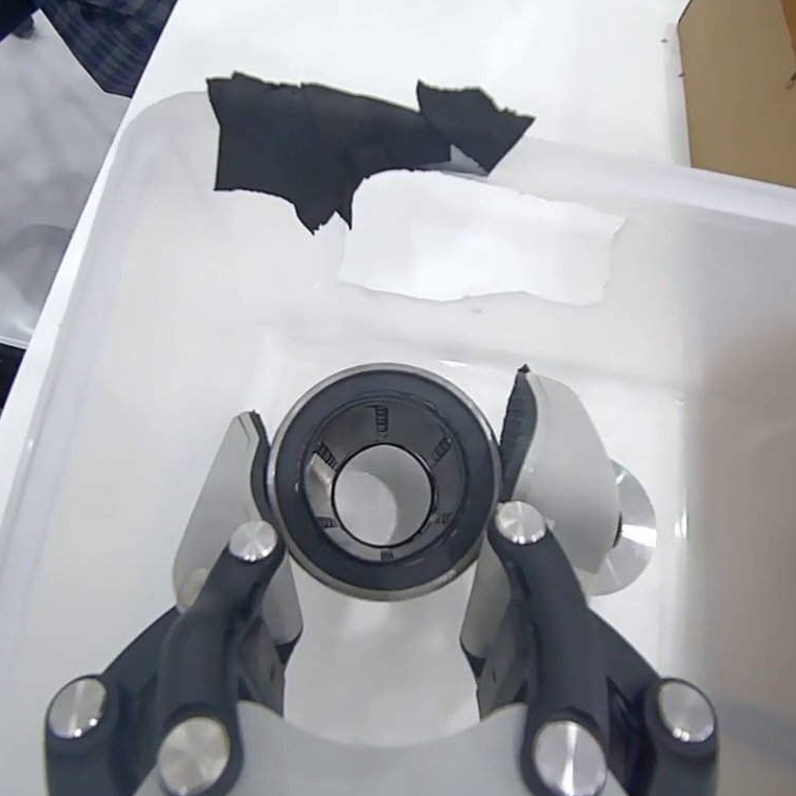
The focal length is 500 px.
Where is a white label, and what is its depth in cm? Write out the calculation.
Pixel: (474, 243)
Edge pixels: (354, 221), (607, 277)
Apparent size = √((607 − 354)² + (277 − 221)²) = 259 px
Real size ≈ 7.1 cm
Distance = focal length × real size / apparent size = 500 × 7.1 / 259 = 13.7 cm
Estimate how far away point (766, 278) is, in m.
0.124
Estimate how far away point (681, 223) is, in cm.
11.3
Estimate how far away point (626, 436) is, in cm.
19.1
